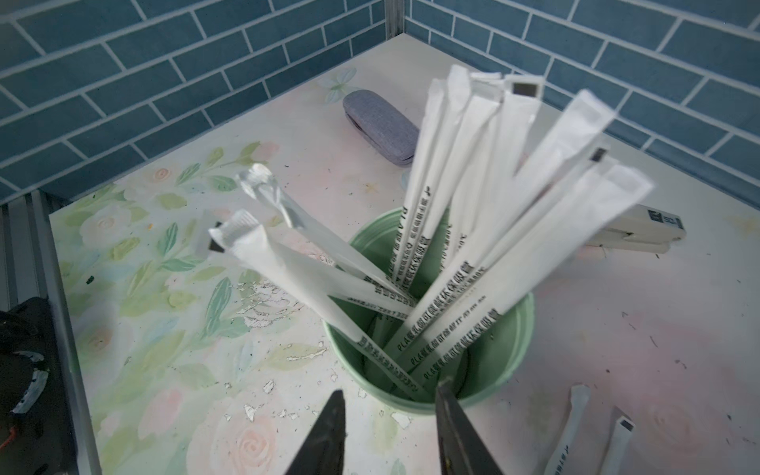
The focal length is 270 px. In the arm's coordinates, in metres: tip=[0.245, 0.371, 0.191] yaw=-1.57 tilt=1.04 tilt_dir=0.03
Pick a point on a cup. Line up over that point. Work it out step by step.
Cup: at (520, 329)
Spot straight below the gripper: (394, 420)
Offset right in the image ≈ 0.066 m
Offset up in the image ≈ 0.032 m
Image right, in the arm's axes = (cos(yaw), sin(yaw)) = (cos(-1.57), sin(-1.57)) = (0.001, -1.000)
Image up, in the arm's axes = (-sin(yaw), cos(yaw)) = (1.000, 0.001)
Move = offset right · image right + offset up · image up = 0.066 · (0.001, -1.000) + 0.032 · (1.000, 0.001) = (0.032, -0.066) m
Target = tip + move = (0.245, 0.371) + (0.032, -0.066) = (0.277, 0.305) m
Length of the move = √(0.032² + (-0.066)²) = 0.073 m
Lined up before the move (within 0.02 m)? 0.073 ≥ 0.02, so no
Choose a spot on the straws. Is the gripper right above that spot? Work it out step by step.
Straws: at (473, 185)
Spot straight below the gripper: (394, 420)
Offset right in the image ≈ 0.045 m
Offset up in the image ≈ 0.092 m
Image right, in the arm's axes = (cos(yaw), sin(yaw)) = (cos(-1.57), sin(-1.57)) = (0.001, -1.000)
Image up, in the arm's axes = (-sin(yaw), cos(yaw)) = (1.000, 0.001)
Move = offset right · image right + offset up · image up = 0.045 · (0.001, -1.000) + 0.092 · (1.000, 0.001) = (0.092, -0.045) m
Target = tip + move = (0.245, 0.371) + (0.092, -0.045) = (0.337, 0.326) m
Length of the move = √(0.092² + (-0.045)²) = 0.102 m
Lined up (within 0.02 m)? 0.102 ≥ 0.02, so no
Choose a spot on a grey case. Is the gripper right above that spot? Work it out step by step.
Grey case: at (380, 123)
Spot straight below the gripper: (394, 420)
Offset right in the image ≈ -0.016 m
Offset up in the image ≈ 0.346 m
Image right, in the arm's axes = (cos(yaw), sin(yaw)) = (cos(-1.57), sin(-1.57)) = (0.001, -1.000)
Image up, in the arm's axes = (-sin(yaw), cos(yaw)) = (1.000, 0.001)
Move = offset right · image right + offset up · image up = -0.016 · (0.001, -1.000) + 0.346 · (1.000, 0.001) = (0.346, 0.016) m
Target = tip + move = (0.245, 0.371) + (0.346, 0.016) = (0.591, 0.387) m
Length of the move = √(0.346² + 0.016²) = 0.346 m
Lined up (within 0.02 m)? 0.346 ≥ 0.02, so no
